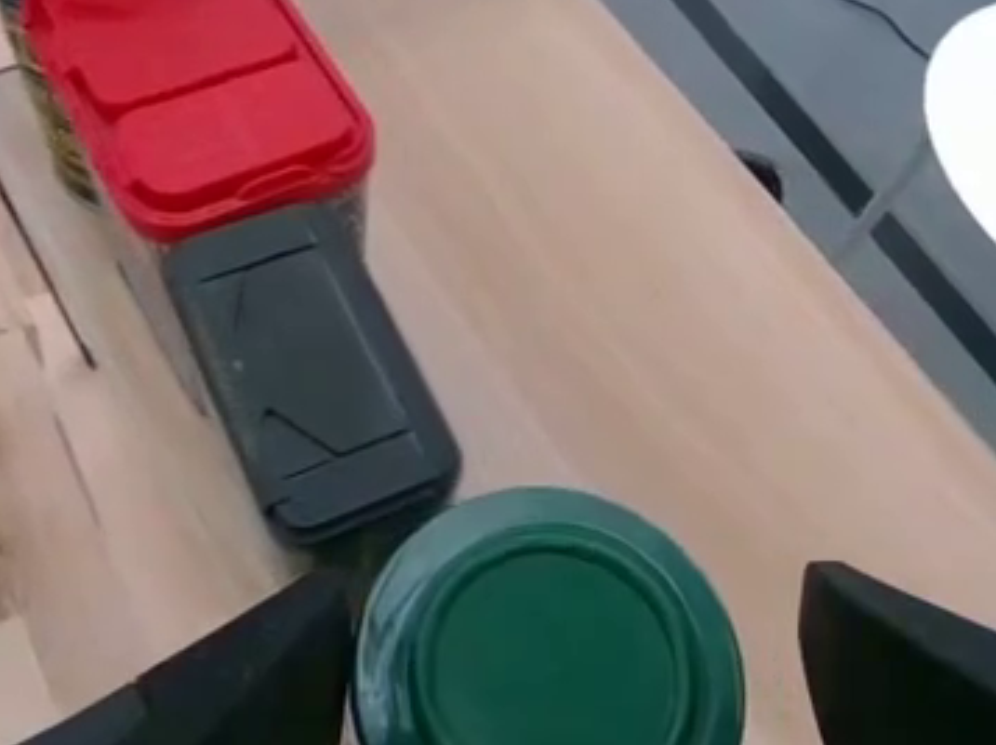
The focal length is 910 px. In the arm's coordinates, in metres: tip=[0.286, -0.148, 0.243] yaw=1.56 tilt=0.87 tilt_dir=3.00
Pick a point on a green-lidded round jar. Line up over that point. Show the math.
Green-lidded round jar: at (548, 679)
Spot straight below the gripper: (586, 605)
Error right in the image ≈ -0.006 m
Error up in the image ≈ -0.010 m
Image right, in the arm's axes = (cos(yaw), sin(yaw)) = (cos(1.56), sin(1.56)) = (0.011, 1.000)
Image up, in the arm's axes = (-sin(yaw), cos(yaw)) = (-1.000, 0.011)
Move = error right * image right + error up * image up = -0.006 * (0.011, 1.000) + (-0.010) * (-1.000, 0.011) = (0.010, -0.006) m
Target = tip + move = (0.286, -0.148) + (0.010, -0.006) = (0.296, -0.154) m
Length of the move = sqrt(0.010^2 + (-0.006)^2) = 0.012 m
Already lined up (within 0.02 m)? 0.012 < 0.02, so yes
